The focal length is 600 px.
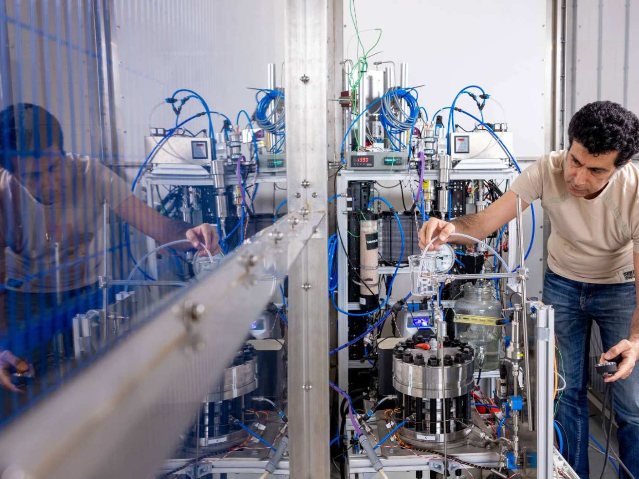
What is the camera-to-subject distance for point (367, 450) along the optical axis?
2.27 metres

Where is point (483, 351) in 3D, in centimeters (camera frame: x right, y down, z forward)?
(84, 57, 301)

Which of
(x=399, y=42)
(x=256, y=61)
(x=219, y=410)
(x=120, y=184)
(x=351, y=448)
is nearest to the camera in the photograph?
(x=120, y=184)

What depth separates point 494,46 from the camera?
3665mm

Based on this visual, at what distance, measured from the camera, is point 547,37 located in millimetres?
3683

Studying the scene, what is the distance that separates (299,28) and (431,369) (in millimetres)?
1274

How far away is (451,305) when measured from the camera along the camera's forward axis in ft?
9.67

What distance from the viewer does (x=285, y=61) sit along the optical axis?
5.00ft

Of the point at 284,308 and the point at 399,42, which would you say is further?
the point at 399,42

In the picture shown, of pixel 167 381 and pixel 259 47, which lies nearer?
pixel 167 381

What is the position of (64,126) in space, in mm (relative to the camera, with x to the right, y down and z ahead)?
(-115, -51, 283)

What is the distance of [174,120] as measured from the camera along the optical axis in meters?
0.50

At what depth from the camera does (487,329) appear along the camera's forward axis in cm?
304

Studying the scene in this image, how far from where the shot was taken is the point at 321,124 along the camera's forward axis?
160cm

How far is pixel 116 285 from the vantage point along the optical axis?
35cm

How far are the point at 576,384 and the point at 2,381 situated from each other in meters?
2.38

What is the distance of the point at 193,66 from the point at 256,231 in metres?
0.40

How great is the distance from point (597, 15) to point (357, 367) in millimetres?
2491

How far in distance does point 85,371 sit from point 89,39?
0.17m

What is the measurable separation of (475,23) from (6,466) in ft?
12.7

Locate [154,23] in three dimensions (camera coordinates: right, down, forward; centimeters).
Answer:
(-12, -16, 45)

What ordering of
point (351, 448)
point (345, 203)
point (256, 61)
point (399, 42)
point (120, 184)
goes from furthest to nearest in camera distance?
point (399, 42) > point (345, 203) > point (351, 448) > point (256, 61) > point (120, 184)
